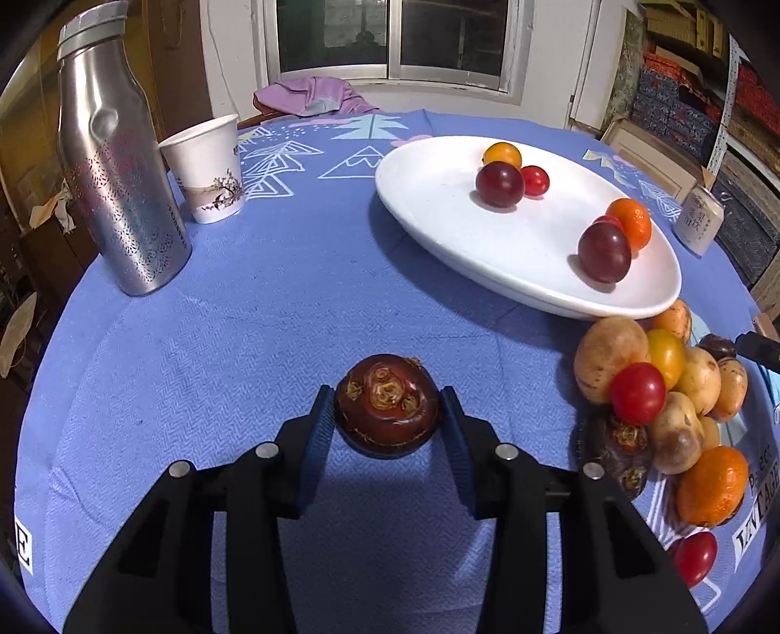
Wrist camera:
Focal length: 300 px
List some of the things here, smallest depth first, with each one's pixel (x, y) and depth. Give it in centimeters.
- small tan potato: [612, 344], 10.3 cm
- dark red grape: [604, 251], 14.5 cm
- white paper cup: [203, 158], 17.5 cm
- white oval plate: [526, 254], 18.3 cm
- dark red grape: [500, 184], 19.8 cm
- red cherry tomato: [536, 180], 22.4 cm
- yellow cherry tomato: [507, 152], 23.5 cm
- purple cloth: [308, 96], 77.3 cm

